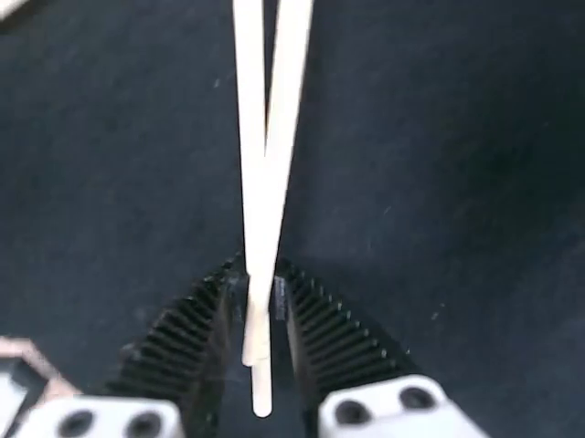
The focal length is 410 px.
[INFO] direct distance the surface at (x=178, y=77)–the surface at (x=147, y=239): 2 in
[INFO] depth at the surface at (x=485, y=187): 5 in
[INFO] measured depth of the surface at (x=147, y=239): 5 in
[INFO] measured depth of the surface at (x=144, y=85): 4 in
